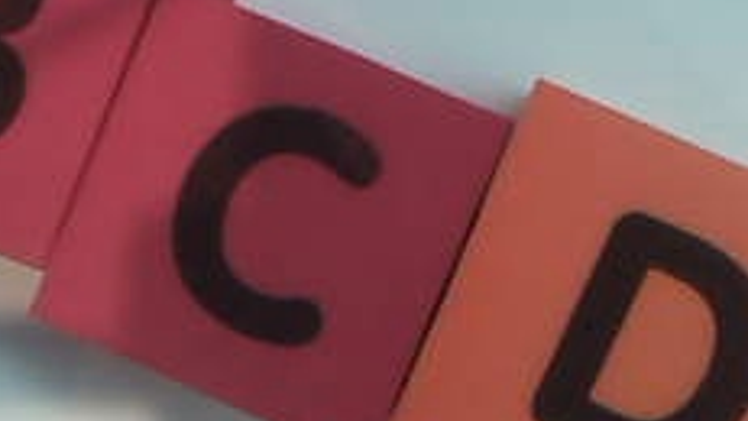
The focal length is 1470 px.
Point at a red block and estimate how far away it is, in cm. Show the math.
Location: (283, 189)
Edge pixels: (99, 147), (439, 292)
Apparent size = sqrt((439 - 99)^2 + (292 - 147)^2) = 370 px
Actual size ≈ 5.0 cm
Depth = focal length * actual size / apparent size = 1470 * 5.0 / 370 = 19.9 cm
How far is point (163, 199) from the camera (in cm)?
19.7
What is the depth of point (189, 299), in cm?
19.7
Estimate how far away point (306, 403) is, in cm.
19.6
